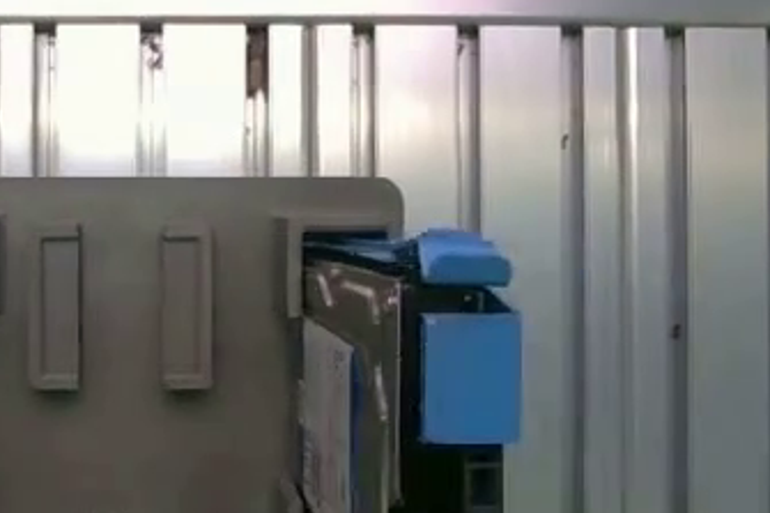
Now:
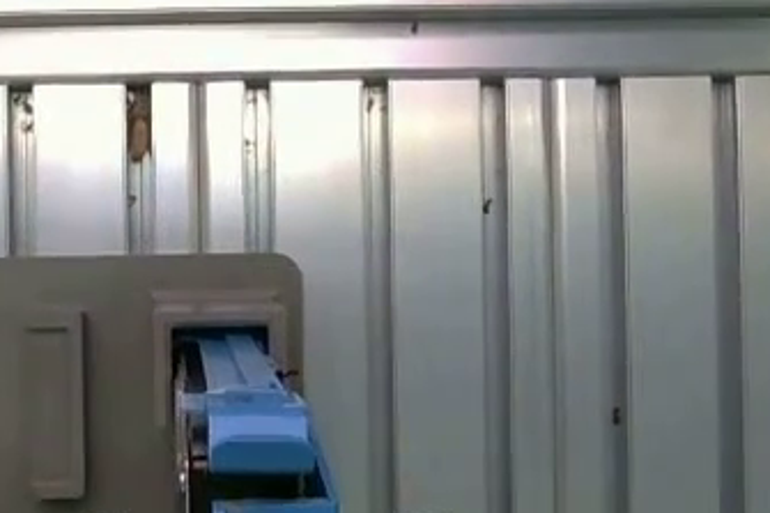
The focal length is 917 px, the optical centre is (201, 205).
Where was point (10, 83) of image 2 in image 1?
[142, 23]
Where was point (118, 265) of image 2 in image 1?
[242, 184]
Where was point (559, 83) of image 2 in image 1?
[631, 32]
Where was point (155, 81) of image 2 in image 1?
[272, 23]
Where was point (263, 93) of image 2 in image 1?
[366, 36]
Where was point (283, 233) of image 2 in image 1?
[385, 161]
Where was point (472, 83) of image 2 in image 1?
[554, 31]
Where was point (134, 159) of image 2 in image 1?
[249, 94]
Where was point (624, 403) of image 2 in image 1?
[684, 318]
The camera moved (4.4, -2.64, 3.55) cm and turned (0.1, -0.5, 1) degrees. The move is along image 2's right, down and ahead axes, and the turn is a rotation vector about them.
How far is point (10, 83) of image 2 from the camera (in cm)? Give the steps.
In image 1: (142, 23)
Lens distortion: small
Without the rotation = (142, 23) rotated by (-0.1, 0.5, -1) degrees = (147, 26)
Disparity in x = 147 − 10 = 137 px
Pixels from centre = 147 − 201 = -54 px
Depth = (focal length × move right − pixels from centre × move ahead) / disparity = (917 × 4.4 − (-54) × 3.55) / 137 = (4034.8 − (-191.7)) / 137 = 4226.5 / 137 = 30.9 cm
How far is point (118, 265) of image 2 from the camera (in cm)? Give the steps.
In image 1: (242, 184)
Lens distortion: small
Without the rotation = (242, 184) rotated by (-0.1, 0.5, -1) degrees = (250, 185)
Disparity in x = 250 − 118 = 132 px
Pixels from centre = 250 − 201 = 49 px
Depth = (focal length × move right − pixels from centre × move ahead) / disparity = (917 × 4.4 − 49 × 3.55) / 132 = (4034.8 − 173.95) / 132 = 3860.85 / 132 = 29.2 cm
